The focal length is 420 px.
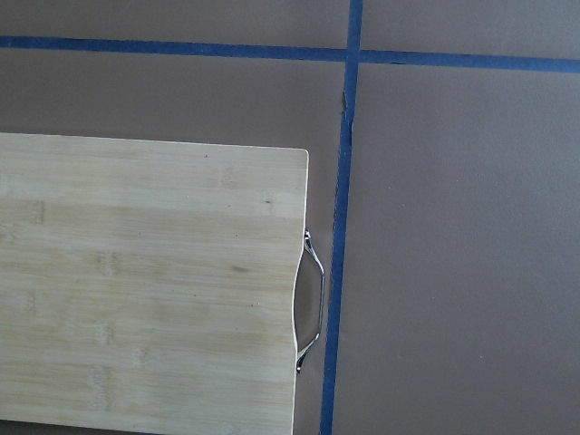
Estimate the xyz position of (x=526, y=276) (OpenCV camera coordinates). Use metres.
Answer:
(0.193, 0.050, 0.343)

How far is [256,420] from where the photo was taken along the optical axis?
34.8cm

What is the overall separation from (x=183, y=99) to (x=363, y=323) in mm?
240

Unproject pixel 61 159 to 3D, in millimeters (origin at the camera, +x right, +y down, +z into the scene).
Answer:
(-189, -46, 344)

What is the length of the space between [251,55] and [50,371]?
1.027 ft

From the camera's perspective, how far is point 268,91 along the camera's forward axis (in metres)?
0.35

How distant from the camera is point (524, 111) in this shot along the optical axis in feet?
1.11

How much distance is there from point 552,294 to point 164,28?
38.8 centimetres

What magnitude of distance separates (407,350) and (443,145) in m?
0.17

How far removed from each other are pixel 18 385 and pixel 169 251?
175 mm

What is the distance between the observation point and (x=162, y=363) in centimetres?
34.8

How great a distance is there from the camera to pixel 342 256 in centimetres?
34.9

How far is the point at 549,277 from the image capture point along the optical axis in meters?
0.34

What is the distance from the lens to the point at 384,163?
345 millimetres

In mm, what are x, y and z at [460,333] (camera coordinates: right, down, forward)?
(141, 97, 347)

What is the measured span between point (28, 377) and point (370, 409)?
0.950ft

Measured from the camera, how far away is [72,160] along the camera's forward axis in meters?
0.34

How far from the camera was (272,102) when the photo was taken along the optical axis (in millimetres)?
346
